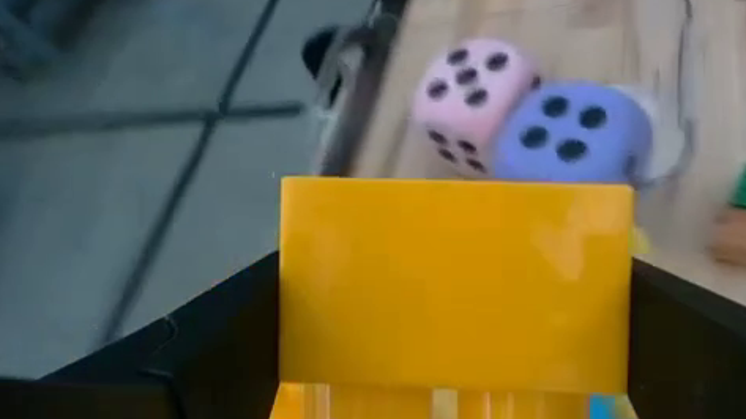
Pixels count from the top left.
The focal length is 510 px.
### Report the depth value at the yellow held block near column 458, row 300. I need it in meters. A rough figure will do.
about 0.09m

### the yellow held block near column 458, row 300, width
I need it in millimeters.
about 36mm

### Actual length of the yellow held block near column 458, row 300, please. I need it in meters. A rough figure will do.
about 0.06m

